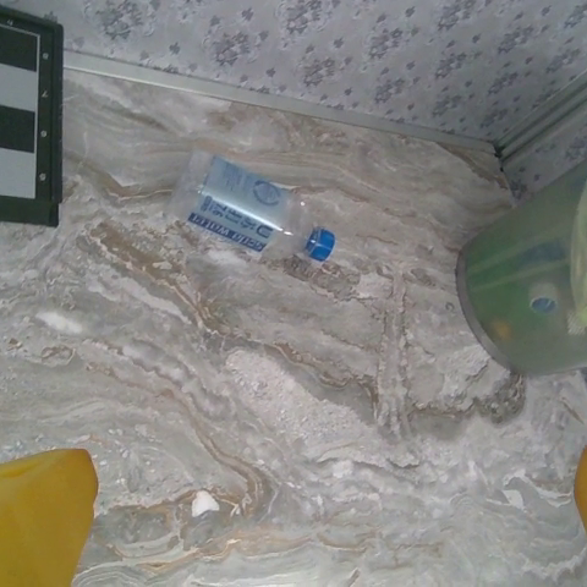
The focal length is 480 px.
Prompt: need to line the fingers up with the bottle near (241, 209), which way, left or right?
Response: left

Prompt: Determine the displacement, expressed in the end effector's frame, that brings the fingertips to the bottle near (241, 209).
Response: 8.1 cm to the left, 4.5 cm down and 34.9 cm forward

